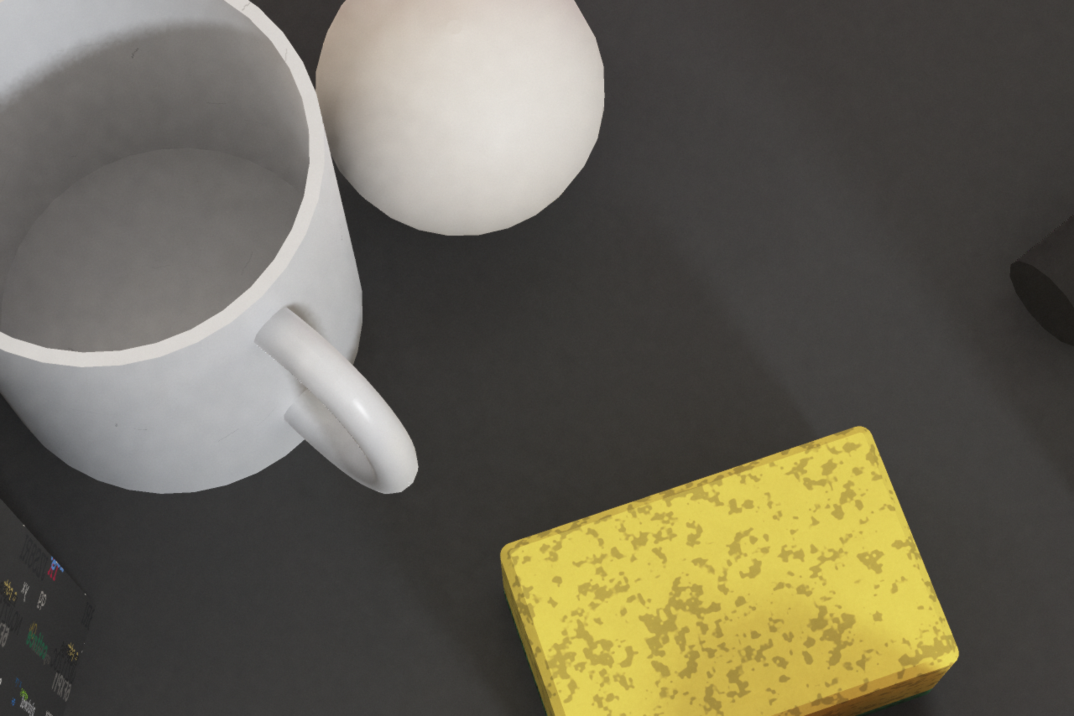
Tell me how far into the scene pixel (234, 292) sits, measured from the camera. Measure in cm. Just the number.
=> 56.5
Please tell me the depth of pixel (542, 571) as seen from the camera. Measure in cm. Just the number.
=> 50.6
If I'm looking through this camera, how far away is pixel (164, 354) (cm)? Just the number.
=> 46.2
